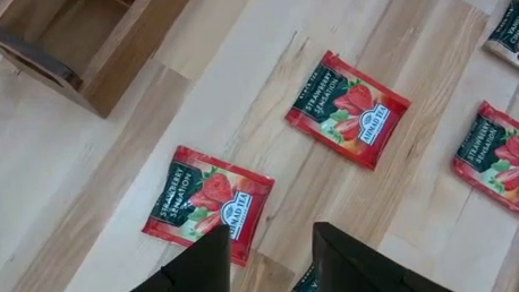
gripper pushed 0.3 metres where it points... still short of the red strawberry sachet at column 213, row 195? Yes or no?

No.

Follow the gripper's pointing line: does it get within 0.02 metres of the red strawberry sachet at column 213, row 195? Yes or no?

No.

how far left-right is the wooden tray at column 77, row 23 relative to the hand
(Unit: m) Tell me briefly.

Probably 0.130 metres to the left.

